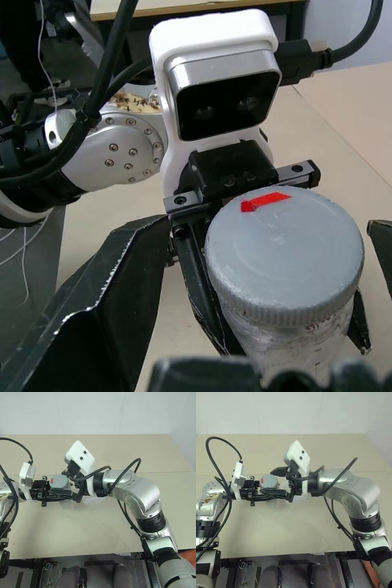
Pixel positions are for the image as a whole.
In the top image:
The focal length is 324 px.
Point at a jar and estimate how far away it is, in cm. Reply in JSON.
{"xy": [283, 277], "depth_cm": 8.8}
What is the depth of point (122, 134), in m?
0.203
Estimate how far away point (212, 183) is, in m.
0.143
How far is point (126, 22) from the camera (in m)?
0.121
